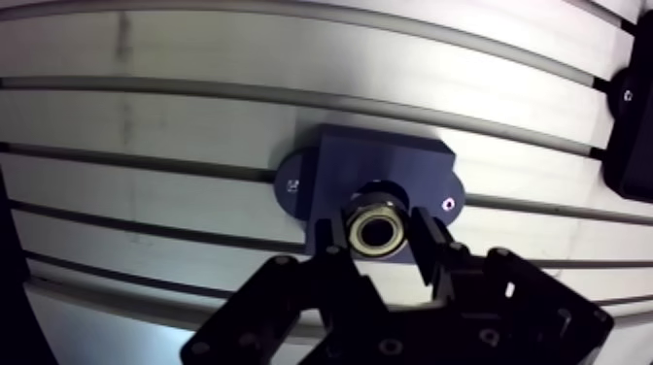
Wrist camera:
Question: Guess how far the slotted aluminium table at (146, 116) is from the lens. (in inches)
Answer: 8.2

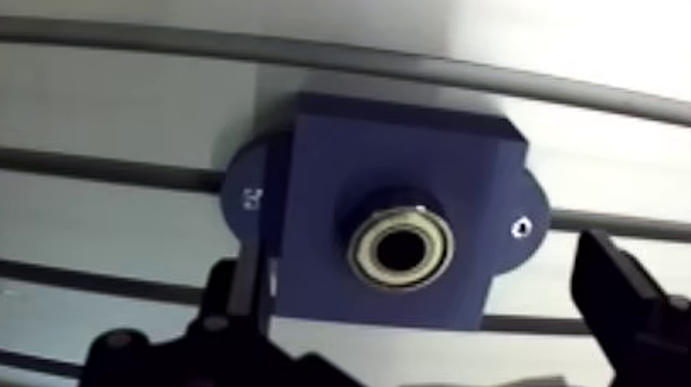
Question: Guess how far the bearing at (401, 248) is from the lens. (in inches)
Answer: 8.4

